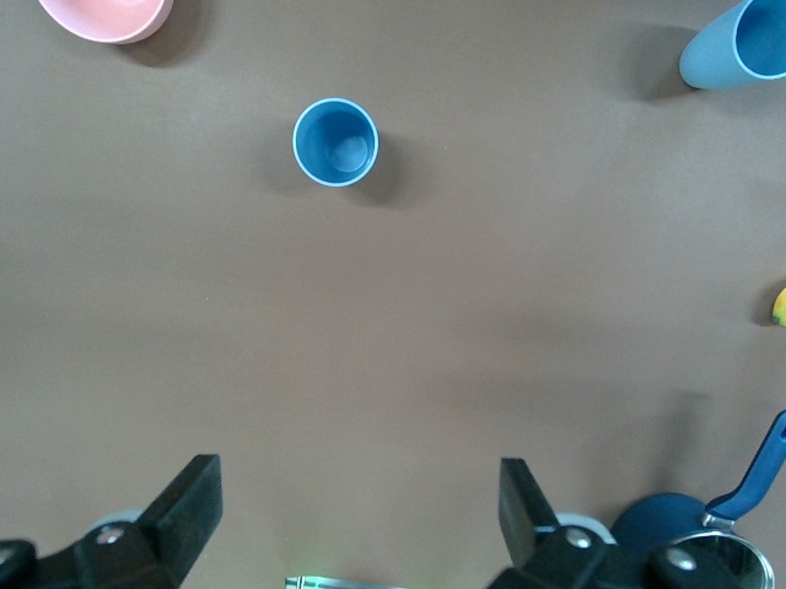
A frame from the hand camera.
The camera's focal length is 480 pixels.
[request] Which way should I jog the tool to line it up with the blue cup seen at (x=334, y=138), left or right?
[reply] left
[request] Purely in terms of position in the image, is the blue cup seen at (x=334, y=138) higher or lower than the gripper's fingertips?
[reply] higher
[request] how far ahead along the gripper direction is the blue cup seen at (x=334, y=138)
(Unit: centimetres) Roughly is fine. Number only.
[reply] 39
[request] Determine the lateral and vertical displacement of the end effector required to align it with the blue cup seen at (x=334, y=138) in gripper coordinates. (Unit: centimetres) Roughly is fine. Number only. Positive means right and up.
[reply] [-5, 19]
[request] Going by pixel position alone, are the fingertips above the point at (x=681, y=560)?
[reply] yes
